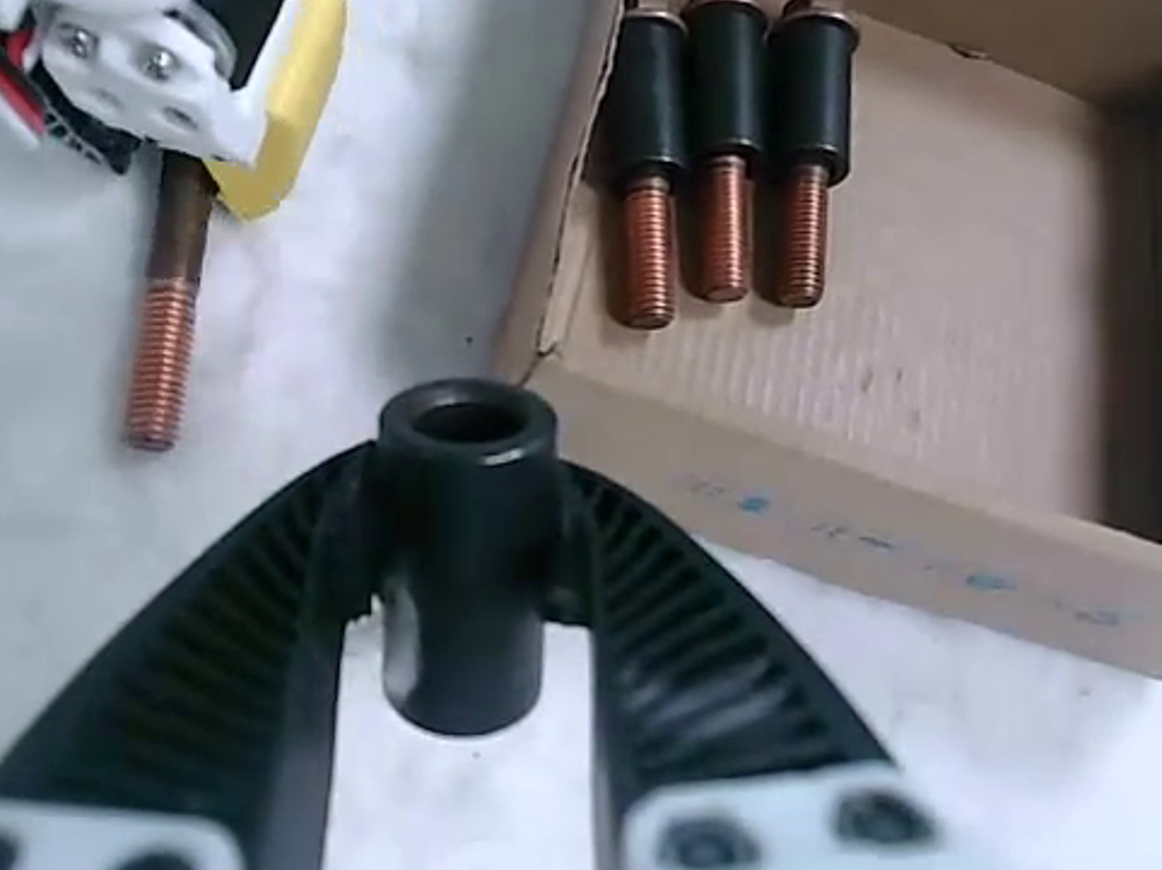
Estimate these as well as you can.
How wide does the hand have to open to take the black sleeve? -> It's about 1.9cm across.
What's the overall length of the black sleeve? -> Looks like 4.1cm.
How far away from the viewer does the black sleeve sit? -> About 11.8cm.
